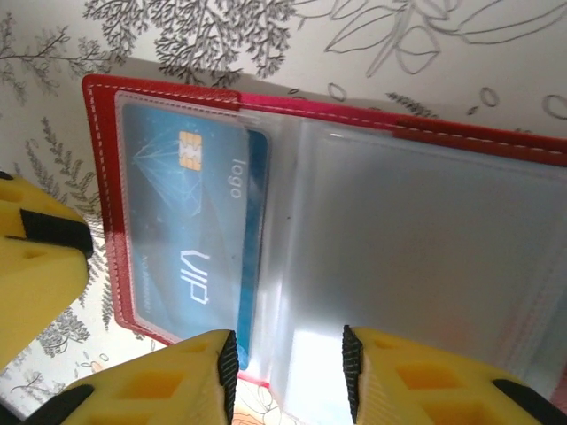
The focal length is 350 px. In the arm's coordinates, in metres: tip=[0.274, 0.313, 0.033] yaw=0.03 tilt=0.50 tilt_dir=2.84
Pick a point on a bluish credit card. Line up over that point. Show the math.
Bluish credit card: at (196, 176)
Where the gripper would land: (310, 318)
Offset right in the picture ≈ -0.036 m
Offset up in the picture ≈ 0.042 m
Picture right, in the arm's axes = (cos(yaw), sin(yaw)) = (cos(0.03), sin(0.03)) = (1.000, 0.030)
Picture up, in the arm's axes = (-sin(yaw), cos(yaw)) = (-0.030, 1.000)
Move = offset right × picture right + offset up × picture up = -0.036 × (1.000, 0.030) + 0.042 × (-0.030, 1.000) = (-0.037, 0.041) m
Goal = tip + move = (0.274, 0.313) + (-0.037, 0.041) = (0.237, 0.354) m
Length of the move = √((-0.037)² + 0.041²) = 0.055 m
Lined up before moving (within 0.02 m)? 0.055 ≥ 0.02, so no
